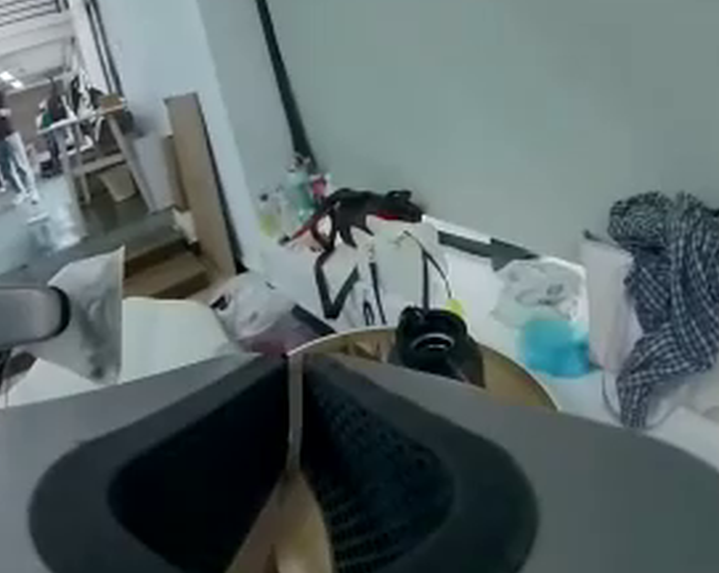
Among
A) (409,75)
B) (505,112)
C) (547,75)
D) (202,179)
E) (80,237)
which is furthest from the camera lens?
(80,237)

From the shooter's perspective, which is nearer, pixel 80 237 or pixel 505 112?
pixel 505 112

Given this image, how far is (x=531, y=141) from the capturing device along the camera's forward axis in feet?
2.589

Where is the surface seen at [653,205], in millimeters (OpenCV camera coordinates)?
(515, -108, 631)

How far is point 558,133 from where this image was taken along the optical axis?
732 millimetres

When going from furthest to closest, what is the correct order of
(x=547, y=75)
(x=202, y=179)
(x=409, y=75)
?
(x=202, y=179), (x=409, y=75), (x=547, y=75)

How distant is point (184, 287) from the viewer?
2.070 meters

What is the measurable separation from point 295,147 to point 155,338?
0.962 meters

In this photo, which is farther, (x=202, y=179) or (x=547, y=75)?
(x=202, y=179)

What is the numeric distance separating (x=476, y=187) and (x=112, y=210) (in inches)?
110.36

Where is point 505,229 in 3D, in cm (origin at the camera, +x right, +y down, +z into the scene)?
(36.1, -12.8, 98.2)

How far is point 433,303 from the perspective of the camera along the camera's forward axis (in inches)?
39.78

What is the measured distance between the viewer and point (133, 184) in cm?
280.3

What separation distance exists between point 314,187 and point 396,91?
616mm

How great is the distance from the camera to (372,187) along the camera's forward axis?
4.398ft

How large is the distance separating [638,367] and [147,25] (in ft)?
7.862

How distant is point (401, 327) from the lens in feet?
2.018

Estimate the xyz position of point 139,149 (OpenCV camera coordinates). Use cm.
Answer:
(-144.4, -83.8, 226.8)

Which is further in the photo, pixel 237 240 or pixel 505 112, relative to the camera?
pixel 237 240

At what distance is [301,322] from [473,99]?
1143 millimetres

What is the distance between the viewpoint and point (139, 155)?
7.487ft

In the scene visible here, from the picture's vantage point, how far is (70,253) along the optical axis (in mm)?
2250

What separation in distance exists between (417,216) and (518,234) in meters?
0.317
